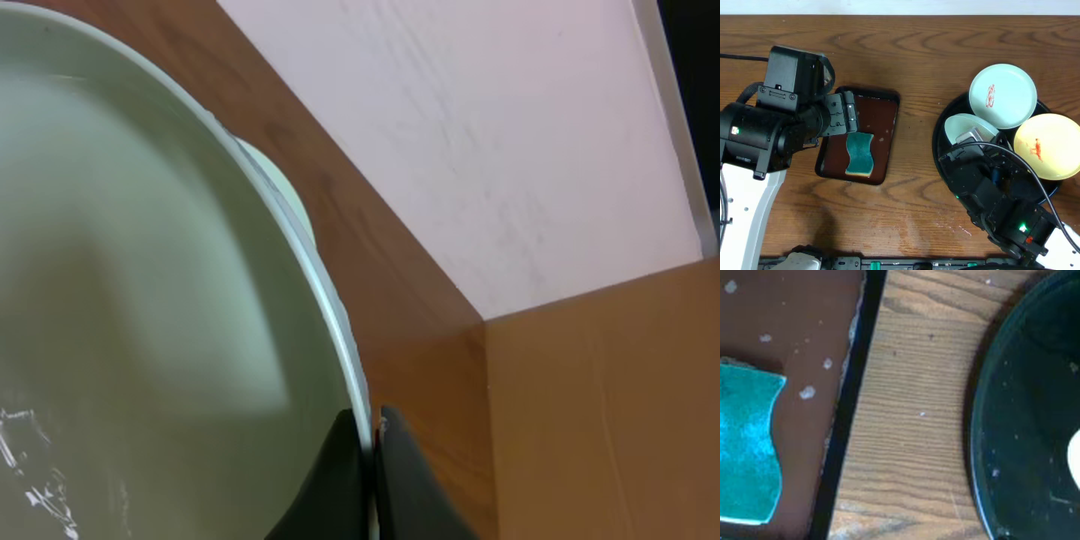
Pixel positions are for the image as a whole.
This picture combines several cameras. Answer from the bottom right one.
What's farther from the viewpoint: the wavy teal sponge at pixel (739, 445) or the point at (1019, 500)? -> The point at (1019, 500).
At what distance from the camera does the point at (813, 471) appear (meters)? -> 0.407m.
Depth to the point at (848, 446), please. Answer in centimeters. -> 42.5cm.
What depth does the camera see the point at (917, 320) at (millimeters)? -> 452mm.
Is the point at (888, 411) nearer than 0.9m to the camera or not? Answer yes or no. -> Yes.
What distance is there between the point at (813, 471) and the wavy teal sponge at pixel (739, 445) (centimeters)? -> 7.1cm.
